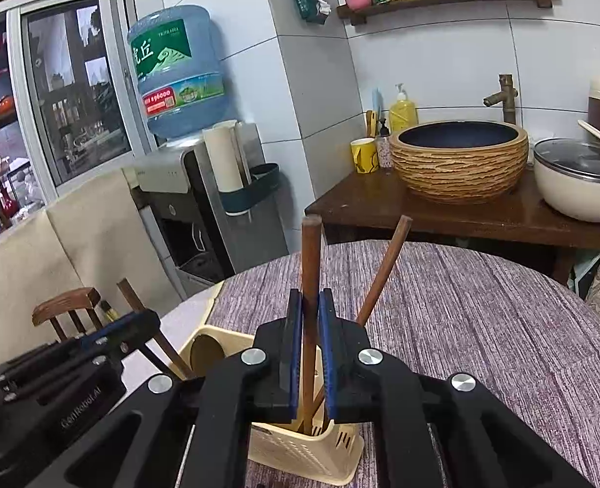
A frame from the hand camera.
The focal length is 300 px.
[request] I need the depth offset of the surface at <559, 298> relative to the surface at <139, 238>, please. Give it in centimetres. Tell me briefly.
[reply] Roughly -61.9 cm.
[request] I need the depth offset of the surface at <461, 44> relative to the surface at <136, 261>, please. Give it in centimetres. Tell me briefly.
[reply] Roughly -23.5 cm.
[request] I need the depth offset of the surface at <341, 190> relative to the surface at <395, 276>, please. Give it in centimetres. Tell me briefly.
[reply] Roughly 39.7 cm.
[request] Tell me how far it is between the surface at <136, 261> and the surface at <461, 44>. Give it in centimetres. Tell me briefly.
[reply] approx 129.7 cm
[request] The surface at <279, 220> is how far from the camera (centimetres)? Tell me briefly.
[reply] About 101.1 cm from the camera.
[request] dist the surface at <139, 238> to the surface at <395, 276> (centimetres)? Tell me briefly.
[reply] Close to 84.7 cm.
